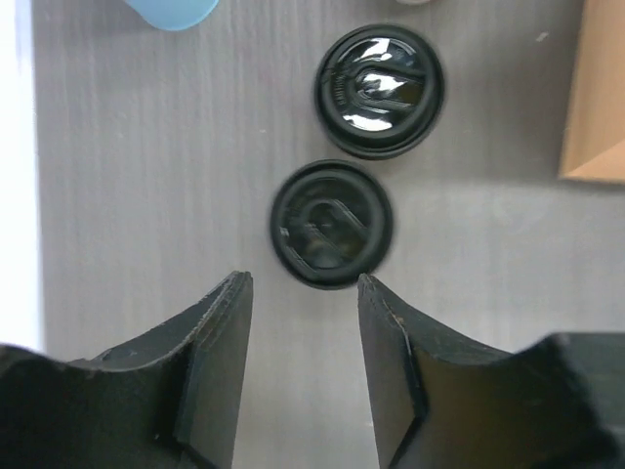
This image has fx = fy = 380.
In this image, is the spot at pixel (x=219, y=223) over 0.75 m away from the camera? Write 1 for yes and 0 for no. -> 0
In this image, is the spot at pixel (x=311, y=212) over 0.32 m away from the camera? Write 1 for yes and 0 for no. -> 0
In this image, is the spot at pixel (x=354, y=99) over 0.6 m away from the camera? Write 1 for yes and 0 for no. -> 0
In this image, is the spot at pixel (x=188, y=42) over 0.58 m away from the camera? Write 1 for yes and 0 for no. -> 0
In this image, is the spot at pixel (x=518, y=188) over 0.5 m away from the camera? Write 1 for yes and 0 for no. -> 0
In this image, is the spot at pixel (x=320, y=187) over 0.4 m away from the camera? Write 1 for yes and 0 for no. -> 0
